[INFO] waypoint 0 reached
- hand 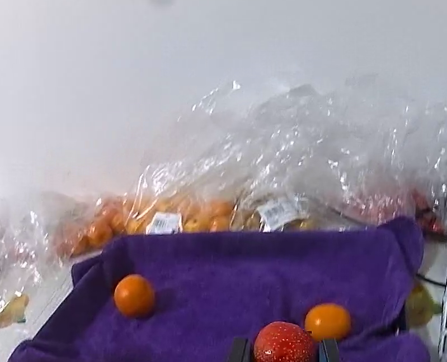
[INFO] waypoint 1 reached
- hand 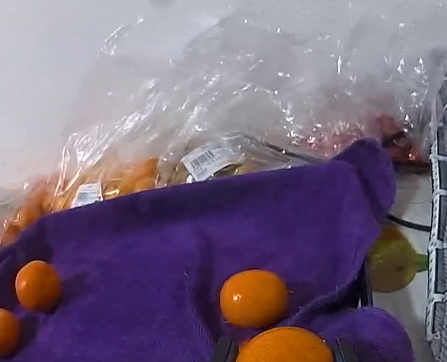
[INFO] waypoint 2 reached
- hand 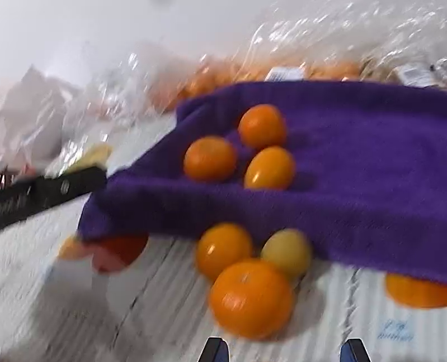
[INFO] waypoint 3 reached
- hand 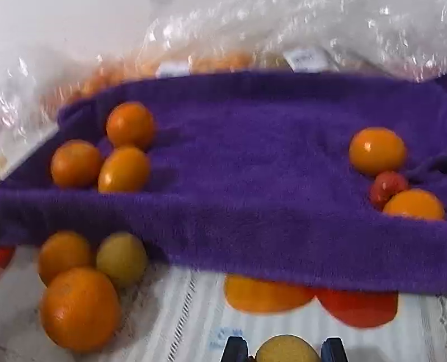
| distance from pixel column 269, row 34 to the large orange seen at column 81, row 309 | 0.368 meters |
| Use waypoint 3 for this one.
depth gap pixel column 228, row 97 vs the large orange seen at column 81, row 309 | 0.202 meters |
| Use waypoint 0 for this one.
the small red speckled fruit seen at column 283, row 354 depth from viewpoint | 0.096 meters |
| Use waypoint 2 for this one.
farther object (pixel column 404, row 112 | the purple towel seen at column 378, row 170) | pixel column 404, row 112 |
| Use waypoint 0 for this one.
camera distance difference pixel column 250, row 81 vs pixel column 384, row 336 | 0.282 meters |
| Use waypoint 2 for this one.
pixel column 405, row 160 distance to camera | 0.242 meters |
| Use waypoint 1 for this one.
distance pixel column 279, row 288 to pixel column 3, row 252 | 0.293 meters |
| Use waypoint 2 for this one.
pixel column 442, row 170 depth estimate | 0.216 meters |
